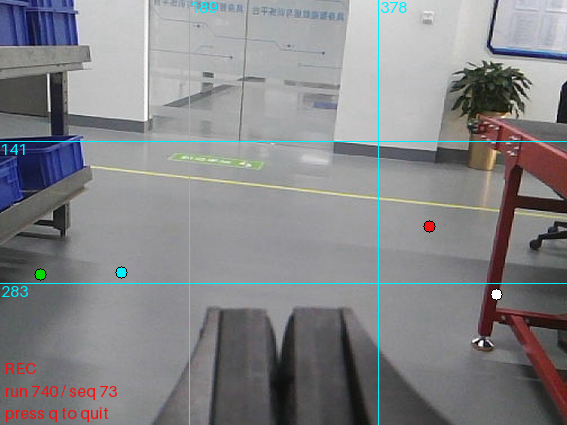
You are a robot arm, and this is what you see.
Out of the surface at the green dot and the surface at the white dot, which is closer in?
That's the surface at the white dot.
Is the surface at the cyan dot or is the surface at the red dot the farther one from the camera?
The surface at the red dot is the farther one.
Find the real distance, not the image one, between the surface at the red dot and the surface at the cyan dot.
I'd say 1.80 m.
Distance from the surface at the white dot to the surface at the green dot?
Around 1.76 m, point to point.
